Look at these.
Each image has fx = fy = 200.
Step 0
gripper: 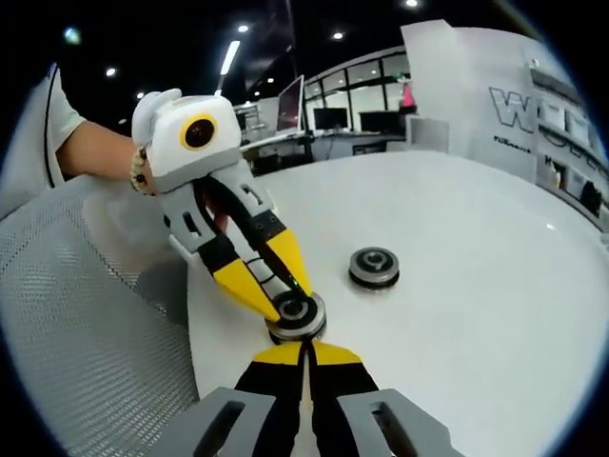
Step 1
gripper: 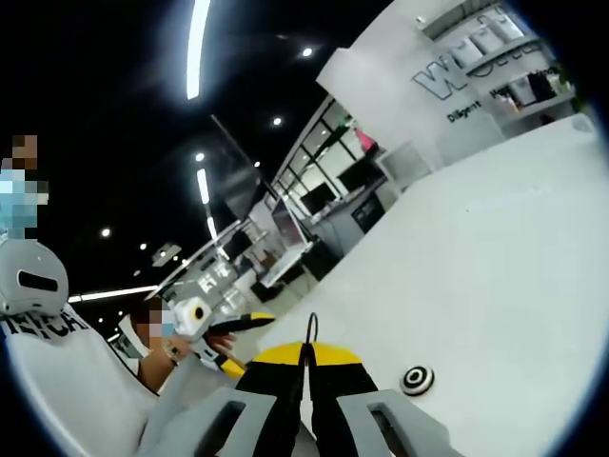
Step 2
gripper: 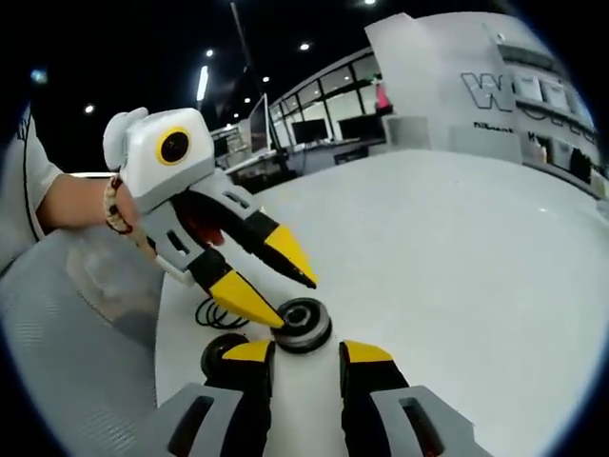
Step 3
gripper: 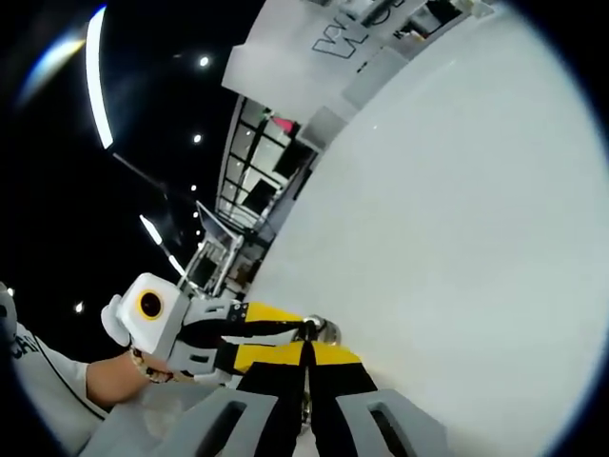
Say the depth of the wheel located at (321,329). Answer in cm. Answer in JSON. {"value_cm": 13.4}
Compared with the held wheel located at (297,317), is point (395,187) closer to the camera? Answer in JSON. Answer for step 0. {"value": false}
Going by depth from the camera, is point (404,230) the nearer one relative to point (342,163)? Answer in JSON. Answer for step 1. {"value": true}
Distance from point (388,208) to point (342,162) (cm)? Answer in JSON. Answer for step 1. {"value_cm": 179.7}
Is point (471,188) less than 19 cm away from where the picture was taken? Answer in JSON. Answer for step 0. {"value": false}
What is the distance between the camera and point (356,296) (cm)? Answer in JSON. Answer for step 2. {"value_cm": 16.1}
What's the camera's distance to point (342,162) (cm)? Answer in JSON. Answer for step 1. {"value_cm": 366.0}
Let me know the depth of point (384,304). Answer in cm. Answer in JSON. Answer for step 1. {"value_cm": 37.3}
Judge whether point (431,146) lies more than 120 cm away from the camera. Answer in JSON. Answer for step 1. {"value": true}
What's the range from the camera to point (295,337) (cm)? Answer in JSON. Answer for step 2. {"value_cm": 11.9}
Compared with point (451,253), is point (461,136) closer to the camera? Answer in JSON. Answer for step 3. {"value": false}
